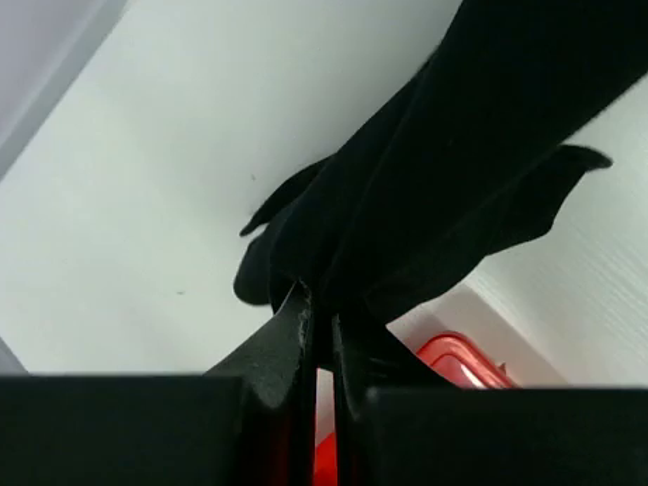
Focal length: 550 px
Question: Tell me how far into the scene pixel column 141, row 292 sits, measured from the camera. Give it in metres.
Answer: I'd say 0.532 metres.

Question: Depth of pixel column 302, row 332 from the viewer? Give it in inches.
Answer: It's 3.9 inches away.

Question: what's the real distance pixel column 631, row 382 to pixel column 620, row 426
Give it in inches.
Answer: My estimate is 17.7 inches.

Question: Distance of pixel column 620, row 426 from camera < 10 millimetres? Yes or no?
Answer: No.

